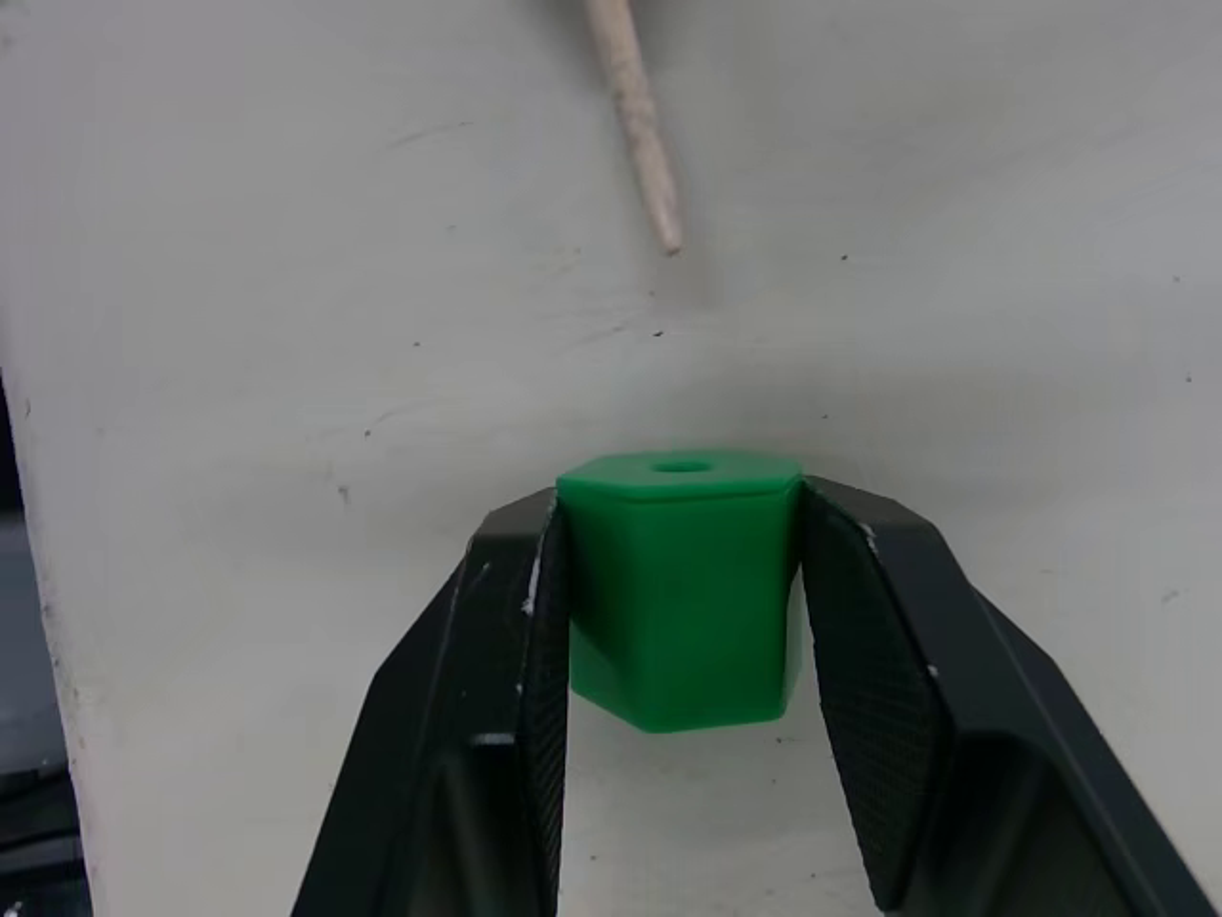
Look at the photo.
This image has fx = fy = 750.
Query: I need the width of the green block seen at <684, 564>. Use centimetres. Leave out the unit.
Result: 2.6
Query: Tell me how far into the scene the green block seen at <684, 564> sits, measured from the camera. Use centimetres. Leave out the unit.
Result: 8.5
